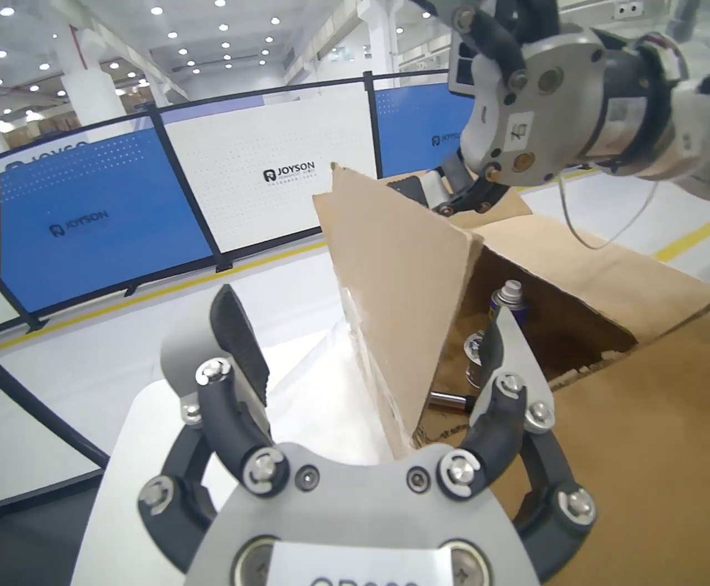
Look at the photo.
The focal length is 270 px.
> What's the z-distance of the spot at pixel (278, 128) from the camera?
1.88 m
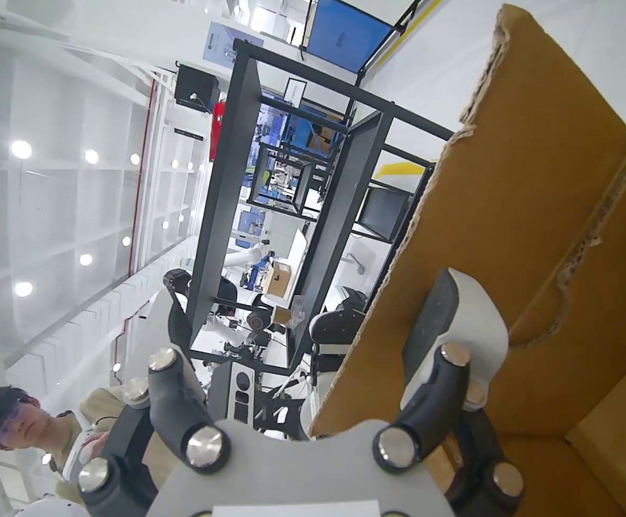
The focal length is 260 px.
> What's the z-distance of the spot at pixel (175, 443) from the camera?
0.06 m
